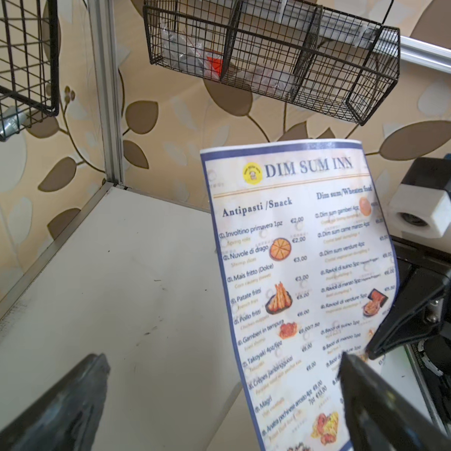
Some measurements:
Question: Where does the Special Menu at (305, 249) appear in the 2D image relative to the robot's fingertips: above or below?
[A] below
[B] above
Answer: B

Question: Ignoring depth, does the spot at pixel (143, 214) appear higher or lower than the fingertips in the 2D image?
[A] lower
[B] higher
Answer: B

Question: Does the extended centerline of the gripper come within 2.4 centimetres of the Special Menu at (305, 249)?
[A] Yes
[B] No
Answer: B

